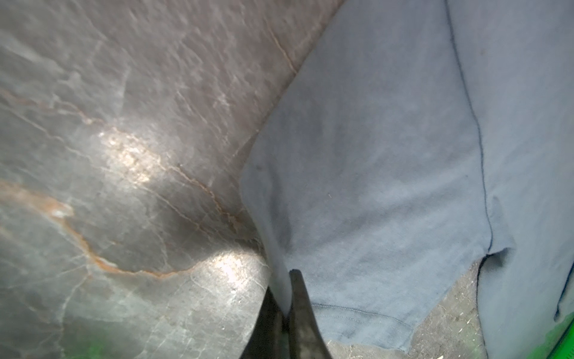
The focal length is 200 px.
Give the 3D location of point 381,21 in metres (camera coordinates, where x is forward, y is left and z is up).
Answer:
(0.085, -0.040, 0.059)

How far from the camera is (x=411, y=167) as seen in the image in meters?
0.112

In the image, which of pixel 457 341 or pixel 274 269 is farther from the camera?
pixel 457 341

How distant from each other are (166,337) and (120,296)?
0.032 meters

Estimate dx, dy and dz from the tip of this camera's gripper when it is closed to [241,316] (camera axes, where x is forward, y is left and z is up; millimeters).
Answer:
(16, 24, -23)

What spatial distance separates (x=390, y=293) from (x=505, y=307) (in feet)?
0.776

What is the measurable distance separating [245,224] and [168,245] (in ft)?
0.108

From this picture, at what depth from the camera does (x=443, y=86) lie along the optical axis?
10.3cm

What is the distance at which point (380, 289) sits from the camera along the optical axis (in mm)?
137

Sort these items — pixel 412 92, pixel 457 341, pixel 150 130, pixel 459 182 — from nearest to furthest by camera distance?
pixel 150 130 → pixel 412 92 → pixel 459 182 → pixel 457 341

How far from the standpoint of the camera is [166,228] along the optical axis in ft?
0.272

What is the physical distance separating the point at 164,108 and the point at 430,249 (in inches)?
7.02

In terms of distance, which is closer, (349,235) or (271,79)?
(271,79)

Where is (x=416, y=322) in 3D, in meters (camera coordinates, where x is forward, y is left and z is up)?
(0.177, -0.115, -0.124)

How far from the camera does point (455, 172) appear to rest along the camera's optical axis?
0.408 feet

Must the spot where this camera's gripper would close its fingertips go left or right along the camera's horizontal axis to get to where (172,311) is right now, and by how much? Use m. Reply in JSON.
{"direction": "left", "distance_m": 0.053}

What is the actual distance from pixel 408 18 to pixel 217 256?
13.1 cm

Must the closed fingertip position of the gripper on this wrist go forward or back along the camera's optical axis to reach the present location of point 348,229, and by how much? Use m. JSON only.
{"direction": "forward", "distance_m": 0.019}

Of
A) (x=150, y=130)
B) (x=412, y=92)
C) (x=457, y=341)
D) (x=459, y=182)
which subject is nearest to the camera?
(x=150, y=130)

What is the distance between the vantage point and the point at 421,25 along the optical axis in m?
0.090

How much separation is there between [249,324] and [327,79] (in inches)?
5.02

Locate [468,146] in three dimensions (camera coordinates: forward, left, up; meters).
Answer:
(0.121, -0.110, 0.014)

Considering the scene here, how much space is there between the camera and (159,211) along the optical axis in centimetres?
8.0

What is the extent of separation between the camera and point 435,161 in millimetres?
116

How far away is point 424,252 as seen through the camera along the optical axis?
0.141 metres

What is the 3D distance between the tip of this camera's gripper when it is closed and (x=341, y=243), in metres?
0.040

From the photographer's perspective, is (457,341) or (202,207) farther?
(457,341)
